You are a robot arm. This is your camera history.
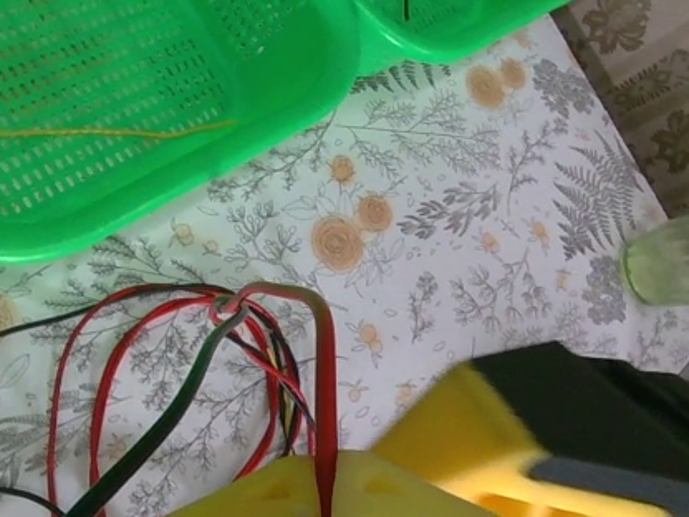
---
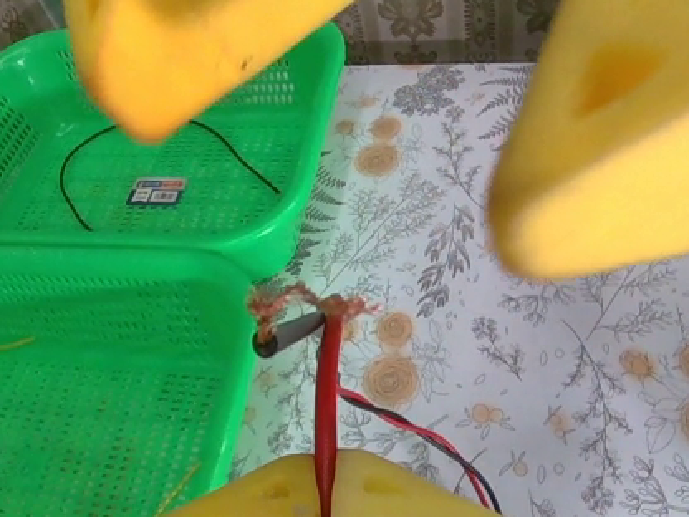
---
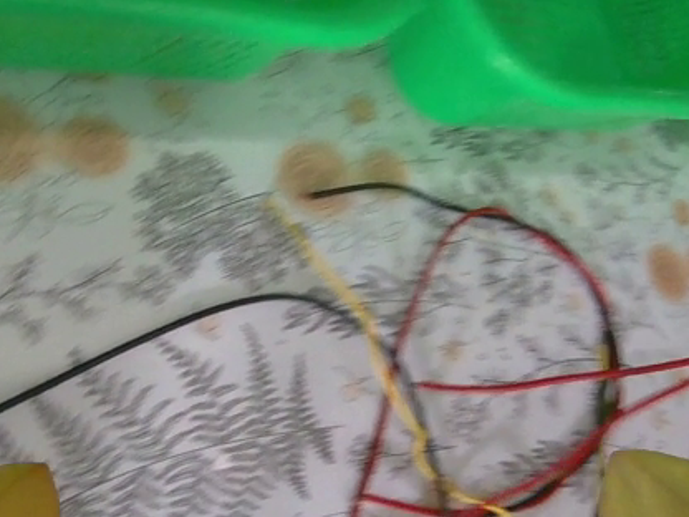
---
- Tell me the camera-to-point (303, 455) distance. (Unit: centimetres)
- Roughly 27.9 centimeters
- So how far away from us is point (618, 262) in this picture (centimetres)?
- Roughly 41.3 centimeters
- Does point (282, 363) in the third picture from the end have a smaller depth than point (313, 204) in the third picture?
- Nope
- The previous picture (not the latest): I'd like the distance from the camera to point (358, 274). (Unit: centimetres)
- Roughly 51.3 centimeters
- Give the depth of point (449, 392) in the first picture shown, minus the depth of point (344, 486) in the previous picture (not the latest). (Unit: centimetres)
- 5.3 centimeters
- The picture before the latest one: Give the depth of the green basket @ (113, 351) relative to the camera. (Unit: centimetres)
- Roughly 49.9 centimeters
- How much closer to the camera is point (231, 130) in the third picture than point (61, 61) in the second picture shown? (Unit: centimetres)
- 33.5 centimeters
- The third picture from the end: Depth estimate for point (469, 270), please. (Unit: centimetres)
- Roughly 49.6 centimeters
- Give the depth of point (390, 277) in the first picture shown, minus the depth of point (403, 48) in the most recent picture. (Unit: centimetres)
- 12.2 centimeters
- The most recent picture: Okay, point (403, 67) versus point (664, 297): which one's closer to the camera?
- Point (403, 67)
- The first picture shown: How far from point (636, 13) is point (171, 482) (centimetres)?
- Roughly 59.0 centimeters
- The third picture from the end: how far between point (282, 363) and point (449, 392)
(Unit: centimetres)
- Roughly 27.6 centimeters
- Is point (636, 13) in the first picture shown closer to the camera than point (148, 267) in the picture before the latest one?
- Nope
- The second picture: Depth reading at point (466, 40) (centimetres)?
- Roughly 68.6 centimeters
